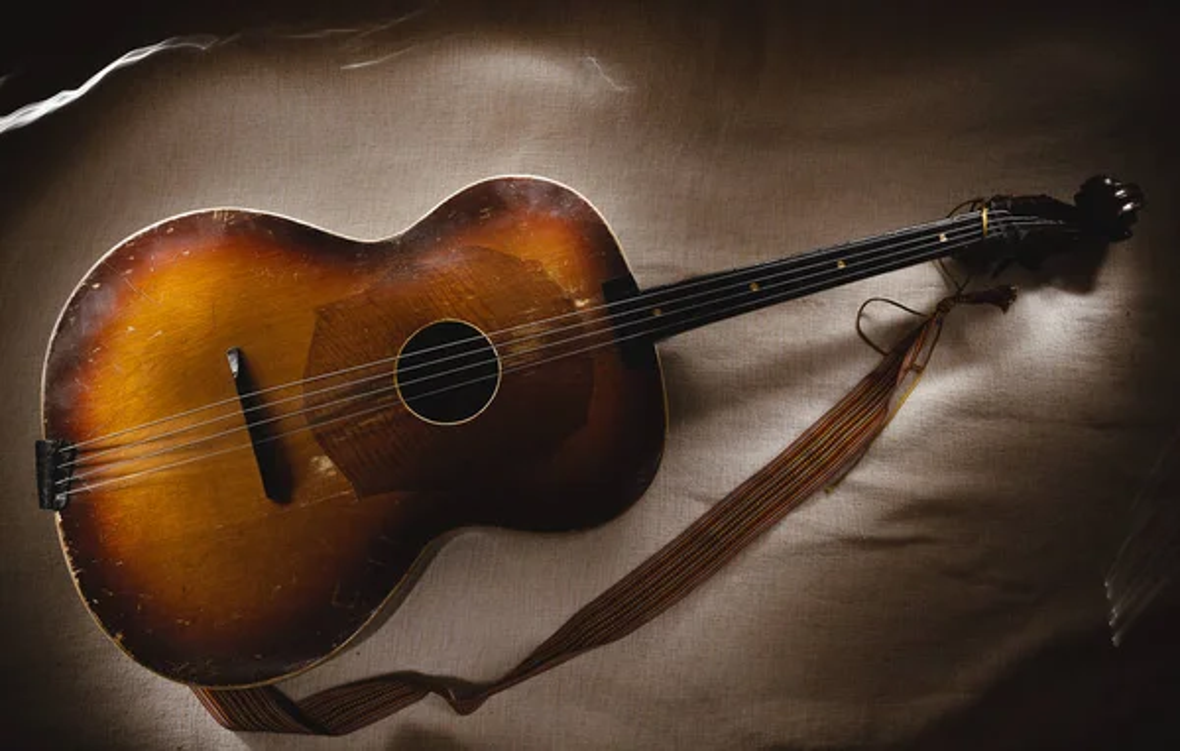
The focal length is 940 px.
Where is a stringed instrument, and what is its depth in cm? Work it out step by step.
Position in the image: (384, 398)
Opposite edges: (46, 508), (1131, 185)
Apparent span = √((1131 - 46)² + (508 - 185)²) = 1132 px
True span ≈ 90.3 cm
Distance from the camera = focal length × true span / apparent span = 940 × 90.3 / 1132 = 75.0 cm
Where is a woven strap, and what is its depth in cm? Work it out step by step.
Position in the image: (648, 577)
Opposite edges: (235, 730), (1013, 293)
Apparent span = √((1013 - 235)² + (730 - 293)²) = 892 px
True span ≈ 80.5 cm
Distance from the camera = focal length × true span / apparent span = 940 × 80.5 / 892 = 84.8 cm
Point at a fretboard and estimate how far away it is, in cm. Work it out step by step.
Position in the image: (795, 278)
Opposite edges: (614, 325), (1007, 219)
Apparent span = √((1007 - 614)² + (325 - 219)²) = 407 px
True span ≈ 33.6 cm
Distance from the camera = focal length × true span / apparent span = 940 × 33.6 / 407 = 77.6 cm
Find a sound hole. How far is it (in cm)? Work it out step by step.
Position in the image: (447, 372)
Opposite edges: (413, 411), (482, 333)
Apparent span = √((482 - 413)² + (411 - 333)²) = 104 px
True span ≈ 8.4 cm
Distance from the camera = focal length × true span / apparent span = 940 × 8.4 / 104 = 75.9 cm
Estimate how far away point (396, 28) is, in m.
0.91
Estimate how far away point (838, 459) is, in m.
0.86
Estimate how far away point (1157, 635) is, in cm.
85.3
